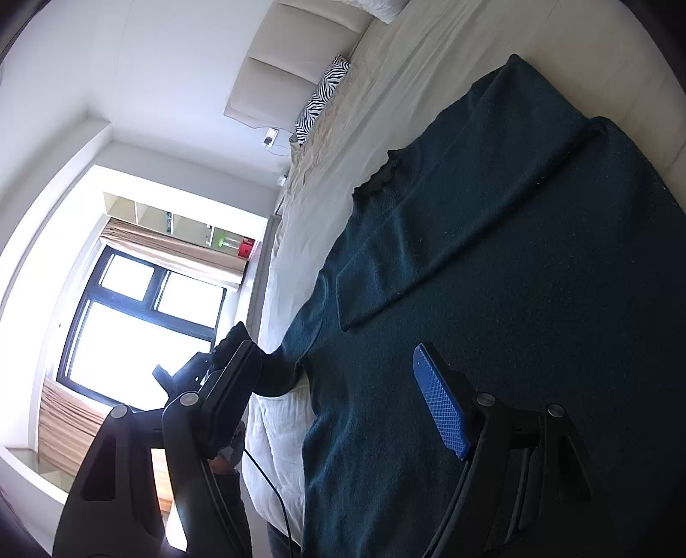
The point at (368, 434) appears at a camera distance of 24.2 cm.
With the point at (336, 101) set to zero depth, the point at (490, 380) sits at -88.9 cm.
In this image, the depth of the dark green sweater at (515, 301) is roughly 15.4 cm.
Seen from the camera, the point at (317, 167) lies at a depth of 88.7 cm.
